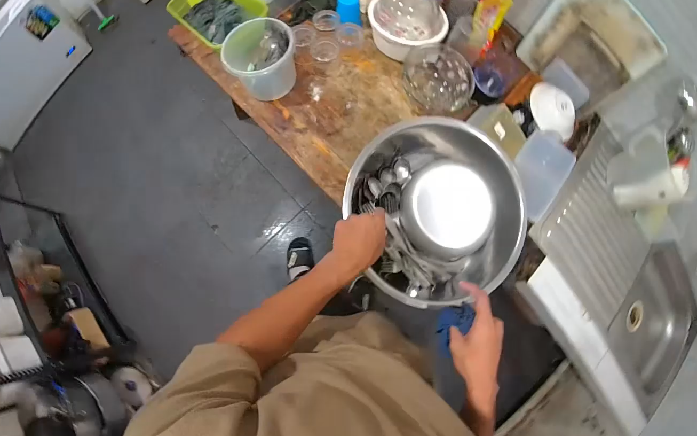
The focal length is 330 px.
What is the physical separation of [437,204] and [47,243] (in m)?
2.07

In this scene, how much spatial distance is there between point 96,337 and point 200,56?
126.2 centimetres

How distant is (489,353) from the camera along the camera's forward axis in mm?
420

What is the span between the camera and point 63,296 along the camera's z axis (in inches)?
45.49

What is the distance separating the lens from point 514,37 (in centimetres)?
79.0

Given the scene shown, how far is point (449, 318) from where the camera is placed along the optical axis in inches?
19.45

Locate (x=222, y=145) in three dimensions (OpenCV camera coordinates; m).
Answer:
(-0.645, -0.374, 1.571)

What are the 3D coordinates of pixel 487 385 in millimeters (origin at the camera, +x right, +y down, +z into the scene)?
(209, 244, 406)

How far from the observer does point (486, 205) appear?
0.64 metres

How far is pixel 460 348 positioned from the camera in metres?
0.45

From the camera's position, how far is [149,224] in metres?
1.45

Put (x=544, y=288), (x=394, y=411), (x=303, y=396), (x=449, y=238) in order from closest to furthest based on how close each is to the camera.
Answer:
(x=303, y=396) → (x=394, y=411) → (x=449, y=238) → (x=544, y=288)

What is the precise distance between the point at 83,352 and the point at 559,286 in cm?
172.8

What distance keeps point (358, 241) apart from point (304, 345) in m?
0.19

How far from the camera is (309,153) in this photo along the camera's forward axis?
2.592ft

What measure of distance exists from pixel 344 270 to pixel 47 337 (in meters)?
1.31

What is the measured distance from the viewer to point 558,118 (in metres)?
0.69

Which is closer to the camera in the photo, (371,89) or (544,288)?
(544,288)

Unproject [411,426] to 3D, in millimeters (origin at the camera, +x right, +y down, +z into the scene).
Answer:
(67, 208, 277)

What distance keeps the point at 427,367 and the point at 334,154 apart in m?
0.53

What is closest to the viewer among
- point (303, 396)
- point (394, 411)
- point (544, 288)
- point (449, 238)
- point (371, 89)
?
point (303, 396)

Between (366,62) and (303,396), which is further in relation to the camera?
(366,62)
